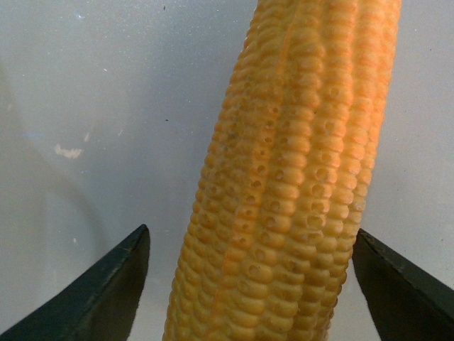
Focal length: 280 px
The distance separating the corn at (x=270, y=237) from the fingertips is 3.3 cm.
